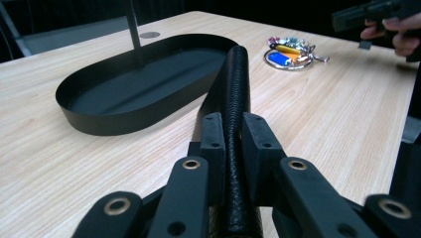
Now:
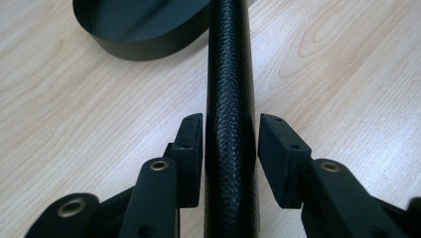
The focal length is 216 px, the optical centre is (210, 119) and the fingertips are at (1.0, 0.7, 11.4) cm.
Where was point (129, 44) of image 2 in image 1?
[105, 117]
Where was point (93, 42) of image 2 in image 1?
[64, 120]
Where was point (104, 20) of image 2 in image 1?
[82, 104]
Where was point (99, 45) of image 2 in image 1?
[69, 122]
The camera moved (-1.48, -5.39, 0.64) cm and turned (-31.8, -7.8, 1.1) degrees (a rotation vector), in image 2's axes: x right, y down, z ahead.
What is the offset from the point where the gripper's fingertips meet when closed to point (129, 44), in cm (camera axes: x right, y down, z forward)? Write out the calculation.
Same point in image 1: (105, 117)
Lens distortion: small
With the camera's turn undone = (105, 117) rotated by (31.8, 7.8, -1.1) degrees = (124, -11)
Disparity in y = -11 − 44 = -55 px
Pixels from centre = -11 − 119 = -130 px
Depth = (focal length × move down − pixels from centre × move ahead) ÷ disparity = (216 × (-5.39) − (-130) × 0.64) ÷ (-55) = (-1164.24 − (-83.2)) ÷ (-55) = -1081.04 ÷ (-55) = 19.7 cm
Right of the camera = (x − centre x) × depth ÷ focal length = (129 − 210) × 19.7 ÷ 216 = -7.4 cm
Down from the camera = (y − centre y) × depth ÷ focal length = (44 − 119) × 19.7 ÷ 216 = -6.8 cm
From the fingertips = (right, down, depth) − fingertips = (-7.4, -6.8, 19.7) − (1.0, 0.7, 11.4) = (-8.4, -7.5, 8.3) cm
Between the fingers? no
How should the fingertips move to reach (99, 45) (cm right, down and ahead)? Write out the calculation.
Same point in image 1: (69, 122)
Lens distortion: small
With the camera's turn undone = (69, 122) rotated by (31.8, 7.8, -1.1) degrees = (89, -3)
Disparity in y = -3 − 45 = -48 px
Pixels from centre = -3 − 119 = -122 px
Depth = (focal length × move down − pixels from centre × move ahead) ÷ disparity = (216 × (-5.39) − (-122) × 0.64) ÷ (-48) = (-1164.24 − (-78.08)) ÷ (-48) = -1086.16 ÷ (-48) = 22.6 cm
Right of the camera ≈ -11.8 cm
Down from the camera ≈ -7.8 cm
From the fingertips = (right, down, depth) − fingertips = (-11.8, -7.8, 22.6) − (1.0, 0.7, 11.4) = (-12.8, -8.5, 11.2) cm
Between the fingers? no
